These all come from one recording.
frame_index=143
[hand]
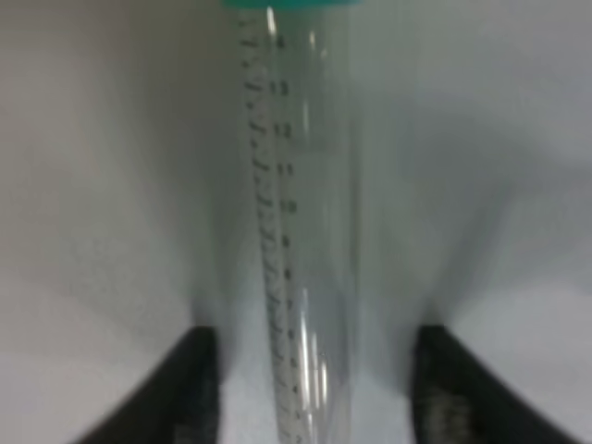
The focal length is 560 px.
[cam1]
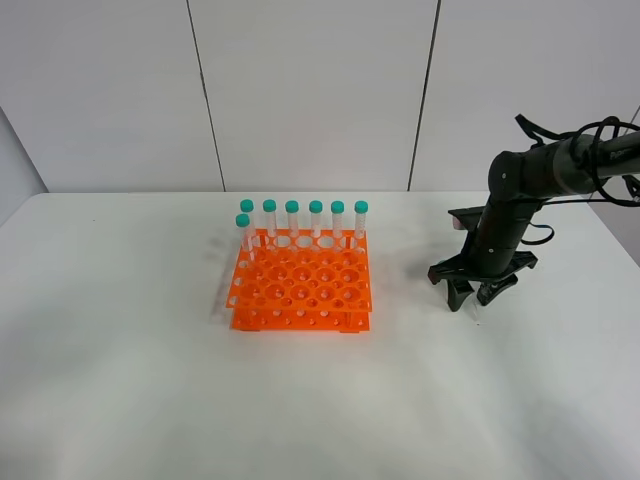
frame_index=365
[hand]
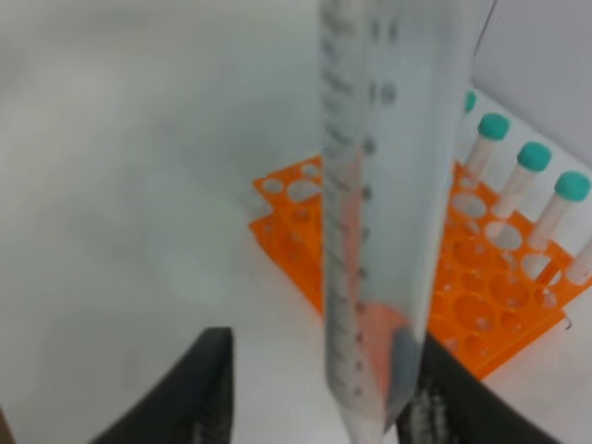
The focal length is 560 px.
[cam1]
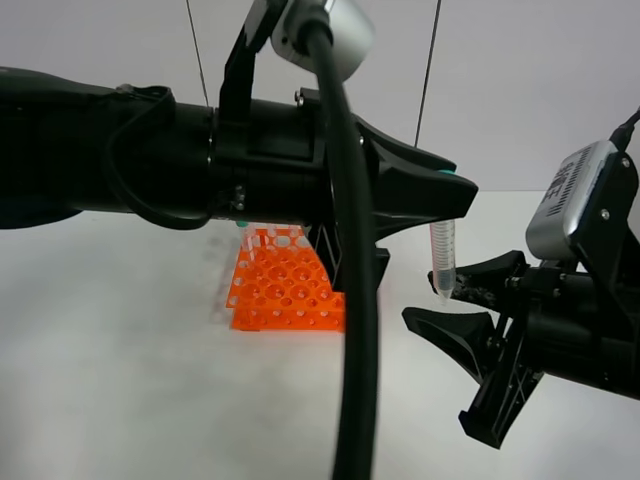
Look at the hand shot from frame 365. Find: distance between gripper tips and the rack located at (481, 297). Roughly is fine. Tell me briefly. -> The rack located at (481, 297) is located 317 mm from the end effector's fingertips.
